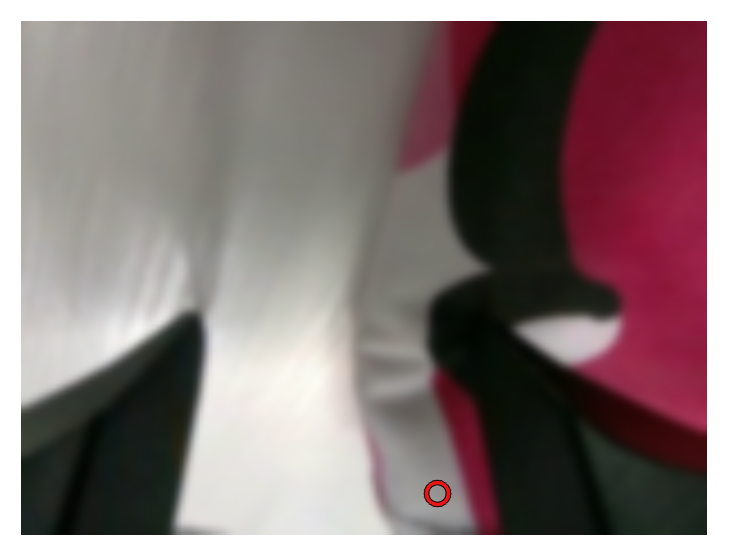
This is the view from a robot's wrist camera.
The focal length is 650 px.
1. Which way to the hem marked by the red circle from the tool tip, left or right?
Going by the photo, right.
